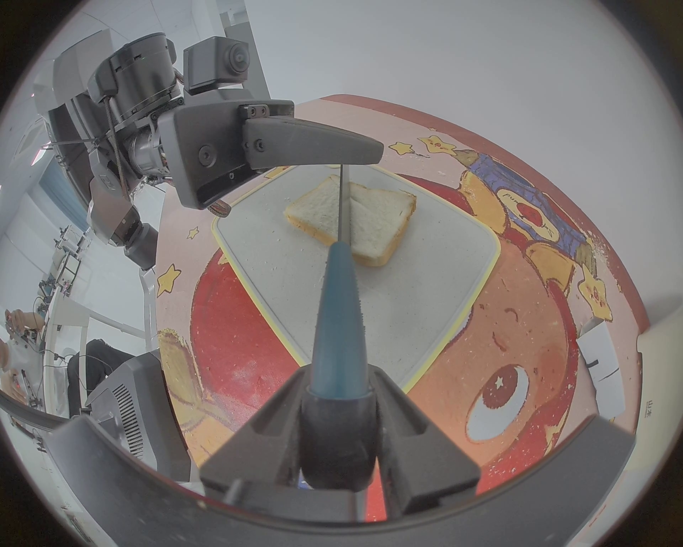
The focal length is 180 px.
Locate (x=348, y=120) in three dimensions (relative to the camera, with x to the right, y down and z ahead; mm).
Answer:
(15, -318, 319)

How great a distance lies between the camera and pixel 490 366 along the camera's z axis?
9.8 centimetres

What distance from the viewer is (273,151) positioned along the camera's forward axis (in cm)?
8.7

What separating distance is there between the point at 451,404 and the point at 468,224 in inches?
6.07

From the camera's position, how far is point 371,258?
0.446 feet

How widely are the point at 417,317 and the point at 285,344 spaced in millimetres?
93

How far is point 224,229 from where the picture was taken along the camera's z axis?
0.185 m

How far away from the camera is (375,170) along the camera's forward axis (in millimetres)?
206

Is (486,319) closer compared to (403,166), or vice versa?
(486,319)

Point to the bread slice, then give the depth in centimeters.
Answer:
(376,214), 15.3 centimeters

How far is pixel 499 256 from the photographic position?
13.7cm

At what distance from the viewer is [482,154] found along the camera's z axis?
228 mm

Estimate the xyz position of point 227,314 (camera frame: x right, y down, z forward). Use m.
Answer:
(-0.094, 0.035, 0.137)

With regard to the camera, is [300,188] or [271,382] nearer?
[271,382]

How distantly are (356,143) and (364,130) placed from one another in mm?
273

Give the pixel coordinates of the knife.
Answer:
(339, 320)

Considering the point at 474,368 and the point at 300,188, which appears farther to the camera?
the point at 300,188

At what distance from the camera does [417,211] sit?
167 mm

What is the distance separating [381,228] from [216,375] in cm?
17.4

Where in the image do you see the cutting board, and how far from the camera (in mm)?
(284, 285), 143 mm
